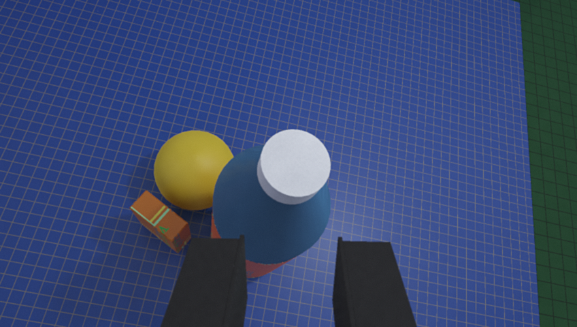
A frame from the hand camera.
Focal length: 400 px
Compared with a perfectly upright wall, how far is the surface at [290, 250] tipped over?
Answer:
Approximately 27 degrees.
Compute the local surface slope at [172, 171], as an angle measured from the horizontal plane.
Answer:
Approximately 36 degrees.
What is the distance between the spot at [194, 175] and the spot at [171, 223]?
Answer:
Approximately 1.6 inches.
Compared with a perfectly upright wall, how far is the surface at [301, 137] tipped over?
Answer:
Approximately 90 degrees.
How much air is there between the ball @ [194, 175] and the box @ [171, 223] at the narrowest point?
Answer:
Approximately 0.3 inches.
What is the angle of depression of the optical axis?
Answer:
Approximately 67 degrees.
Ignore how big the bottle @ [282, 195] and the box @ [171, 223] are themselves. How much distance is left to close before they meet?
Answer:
Approximately 0.7 inches.
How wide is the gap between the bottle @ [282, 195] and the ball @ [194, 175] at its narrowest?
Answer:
Approximately 0.2 inches.
